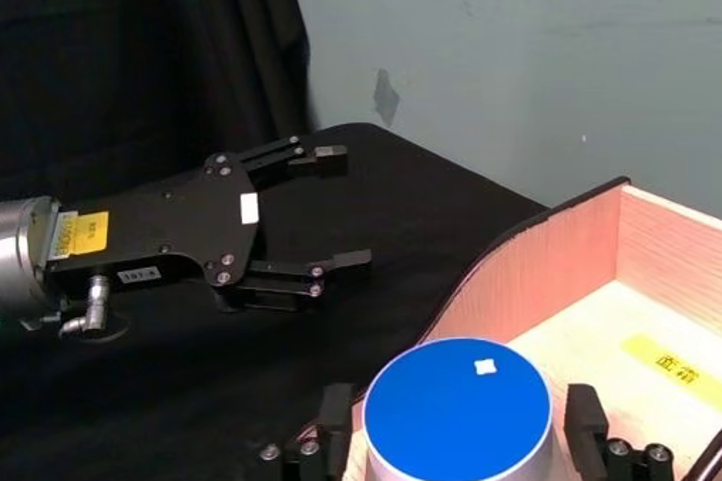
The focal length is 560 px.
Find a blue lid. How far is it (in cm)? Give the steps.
Location: (457, 410)
Opposite edges: (365, 411), (550, 411)
Apparent size = 550 - 365 = 185 px
Actual size ≈ 4.5 cm
Distance = focal length · actual size / apparent size = 560 · 4.5 / 185 = 13.6 cm
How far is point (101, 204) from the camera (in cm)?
28.0
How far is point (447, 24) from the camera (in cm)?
56.4
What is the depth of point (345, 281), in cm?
27.3
